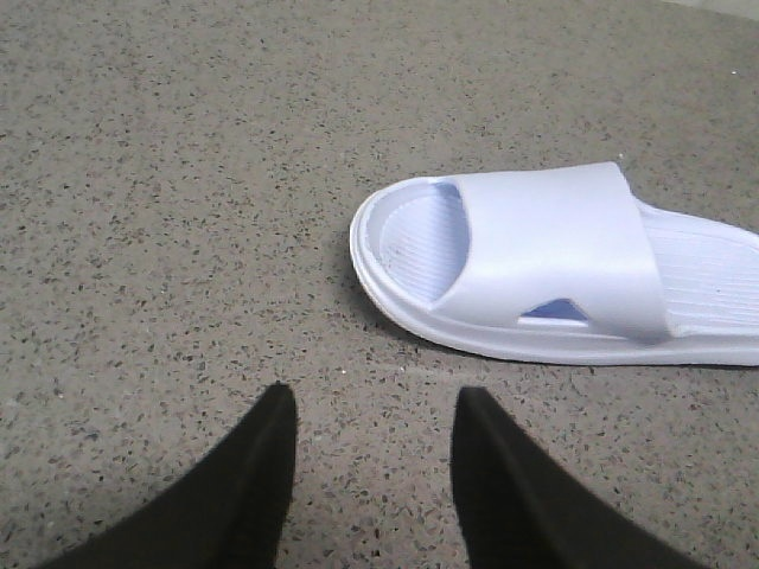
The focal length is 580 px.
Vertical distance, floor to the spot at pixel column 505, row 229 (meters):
0.046
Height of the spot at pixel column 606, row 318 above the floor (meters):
0.037
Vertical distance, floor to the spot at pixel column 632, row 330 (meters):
0.032
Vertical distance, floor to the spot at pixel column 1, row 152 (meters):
0.000
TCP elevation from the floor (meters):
0.111
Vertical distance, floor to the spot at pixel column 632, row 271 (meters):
0.054
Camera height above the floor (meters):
0.220
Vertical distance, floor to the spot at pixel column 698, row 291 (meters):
0.027
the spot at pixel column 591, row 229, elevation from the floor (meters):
0.054
